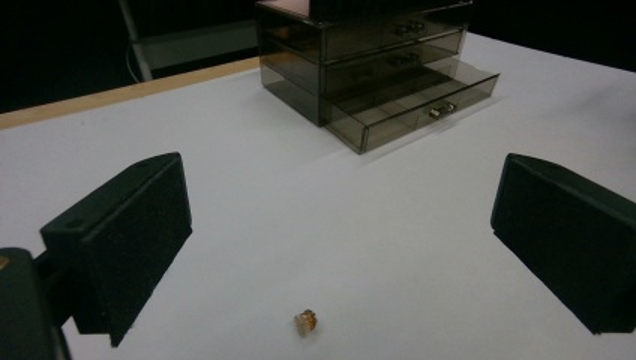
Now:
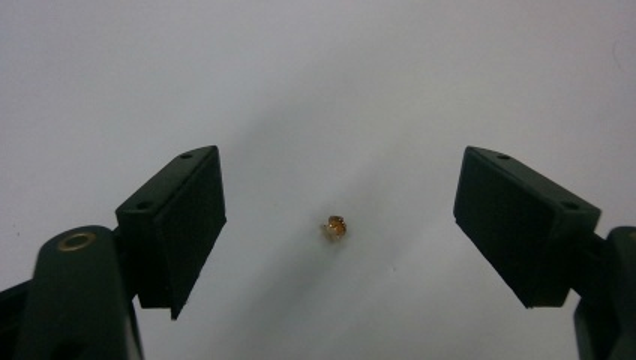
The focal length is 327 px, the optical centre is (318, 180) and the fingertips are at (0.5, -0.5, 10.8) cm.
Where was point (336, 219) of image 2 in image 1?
[308, 312]
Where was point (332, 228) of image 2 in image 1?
[304, 320]
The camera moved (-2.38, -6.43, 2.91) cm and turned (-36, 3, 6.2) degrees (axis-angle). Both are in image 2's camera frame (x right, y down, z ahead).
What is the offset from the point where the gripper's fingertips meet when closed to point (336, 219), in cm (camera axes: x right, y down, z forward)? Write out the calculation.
Same point in image 1: (308, 312)
Lens distortion: small
Without the rotation = (308, 312) rotated by (36, -3, -6.2) degrees = (294, 100)
Shift in y = 100 - 219 = -119 px
Pixels from centre = 100 - 180 = -80 px
Depth = (focal length * move down - pixels from centre * move ahead) / shift = (327 * (-6.43) - (-80) * 2.91) / (-119) = (-2102.61 - (-232.8)) / (-119) = -1869.81 / (-119) = 15.7 cm
Right of the camera = (x - centre x) * depth / focal length = (336 - 318) * 15.7 / 327 = 0.9 cm
Down from the camera = (y - centre y) * depth / focal length = (219 - 180) * 15.7 / 327 = 1.9 cm
From the fingertips = (right, down, depth) - fingertips = (0.9, 1.9, 15.7) - (0.5, -0.5, 10.8) = (0.4, 2.4, 4.9) cm
Would the fingertips close on that exact spot? no
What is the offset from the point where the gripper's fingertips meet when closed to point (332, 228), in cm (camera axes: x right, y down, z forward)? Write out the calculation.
Same point in image 1: (304, 320)
Lens distortion: small
Without the rotation = (304, 320) rotated by (36, -3, -6.2) degrees = (291, 108)
Shift in y = 108 - 228 = -120 px
Pixels from centre = 108 - 180 = -72 px
Depth = (focal length * move down - pixels from centre * move ahead) / shift = (327 * (-6.43) - (-72) * 2.91) / (-120) = (-2102.61 - (-209.52)) / (-120) = -1893.09 / (-120) = 15.8 cm
Right of the camera = (x - centre x) * depth / focal length = (332 - 318) * 15.8 / 327 = 0.7 cm
Down from the camera = (y - centre y) * depth / focal length = (228 - 180) * 15.8 / 327 = 2.3 cm
From the fingertips = (right, down, depth) - fingertips = (0.7, 2.3, 15.8) - (0.5, -0.5, 10.8) = (0.2, 2.8, 5.0) cm
Would the fingertips close on that exact spot? no
